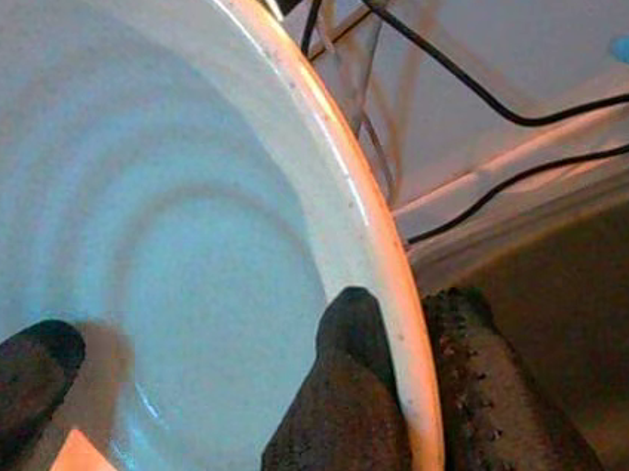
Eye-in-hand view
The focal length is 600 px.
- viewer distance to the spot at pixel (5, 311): 0.157 meters
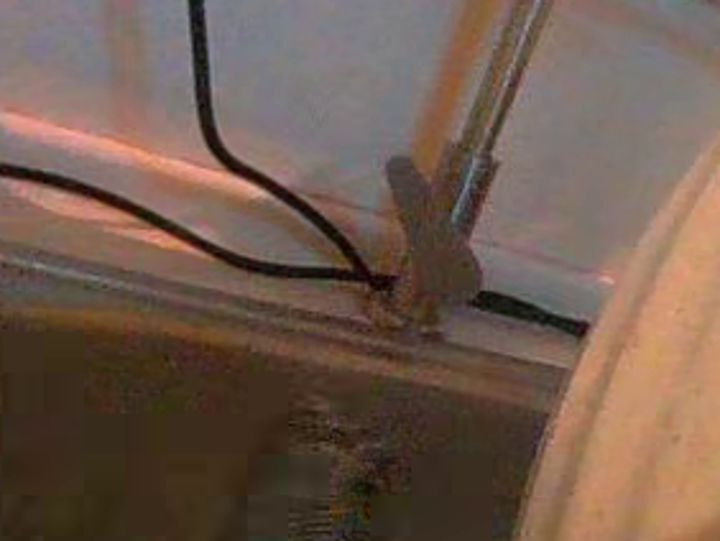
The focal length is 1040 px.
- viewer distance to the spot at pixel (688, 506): 0.062 meters
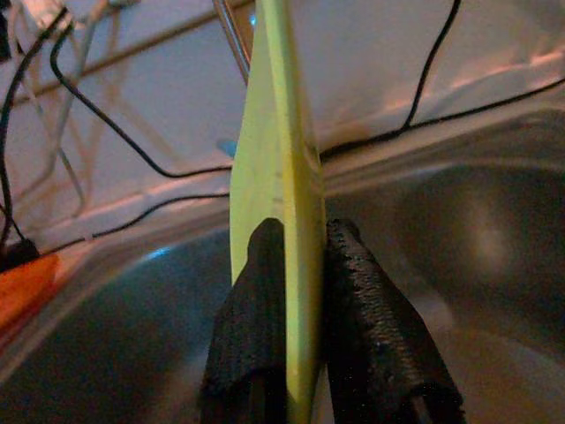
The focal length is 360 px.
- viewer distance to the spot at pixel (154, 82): 0.400 meters
